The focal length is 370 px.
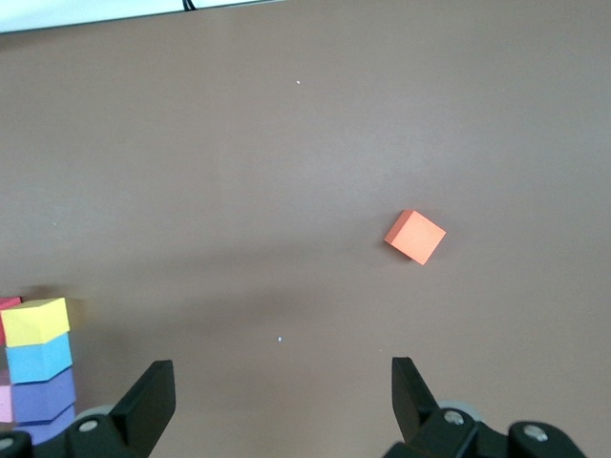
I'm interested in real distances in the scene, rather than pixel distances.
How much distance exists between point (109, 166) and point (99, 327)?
0.280 meters

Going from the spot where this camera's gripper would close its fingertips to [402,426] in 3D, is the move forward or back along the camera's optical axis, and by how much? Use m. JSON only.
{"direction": "back", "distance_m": 0.032}

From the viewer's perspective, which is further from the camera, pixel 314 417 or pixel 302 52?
pixel 314 417

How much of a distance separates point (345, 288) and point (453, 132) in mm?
312

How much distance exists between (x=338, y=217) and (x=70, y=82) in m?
0.499

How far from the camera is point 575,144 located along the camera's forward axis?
0.594 meters

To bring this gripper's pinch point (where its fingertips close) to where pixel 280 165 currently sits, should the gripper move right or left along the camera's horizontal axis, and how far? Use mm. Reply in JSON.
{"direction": "left", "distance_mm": 35}

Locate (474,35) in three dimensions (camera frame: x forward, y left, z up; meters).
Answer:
(0.585, -0.265, 0.311)

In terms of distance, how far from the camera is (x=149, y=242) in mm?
625

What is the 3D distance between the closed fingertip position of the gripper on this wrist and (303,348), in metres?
0.490

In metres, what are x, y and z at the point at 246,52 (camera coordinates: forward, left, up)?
(0.597, 0.099, 0.289)

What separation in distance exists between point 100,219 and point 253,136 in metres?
0.297

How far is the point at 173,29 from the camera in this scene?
597 mm

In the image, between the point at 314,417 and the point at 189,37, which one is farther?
the point at 314,417

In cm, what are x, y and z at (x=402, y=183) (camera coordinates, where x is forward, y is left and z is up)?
(60.7, -15.5, 7.7)

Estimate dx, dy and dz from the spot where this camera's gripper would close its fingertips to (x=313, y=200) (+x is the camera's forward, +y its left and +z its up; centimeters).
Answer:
(44.9, -2.0, 10.9)

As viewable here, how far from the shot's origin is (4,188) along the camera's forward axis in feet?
2.049

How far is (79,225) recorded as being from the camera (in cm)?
62.6

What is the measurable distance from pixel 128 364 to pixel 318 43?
63.4cm

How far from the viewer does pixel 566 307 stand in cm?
61.5

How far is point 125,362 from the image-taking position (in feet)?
2.107

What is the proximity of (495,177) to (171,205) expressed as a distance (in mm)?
539

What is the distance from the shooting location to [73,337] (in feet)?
2.104

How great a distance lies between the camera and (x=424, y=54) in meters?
0.589
